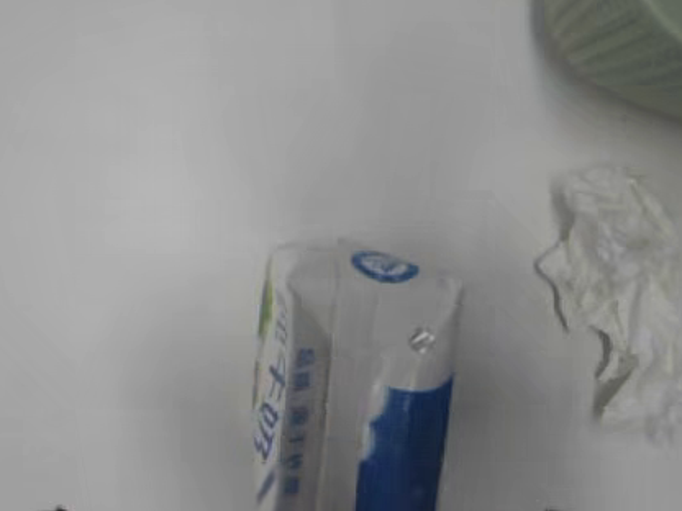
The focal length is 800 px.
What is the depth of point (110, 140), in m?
0.261
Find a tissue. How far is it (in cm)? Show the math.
Position in the image: (610, 269)
Endpoints: (597, 166), (624, 425)
Span in pixels = sqrt((624 - 597)^2 + (425 - 166)^2) = 260 px
Physical span ≈ 8.3 cm
Depth = focal length * physical span / span in pixels = 800 * 8.3 / 260 = 25.5 cm
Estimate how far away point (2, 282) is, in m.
0.268
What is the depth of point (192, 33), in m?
0.257
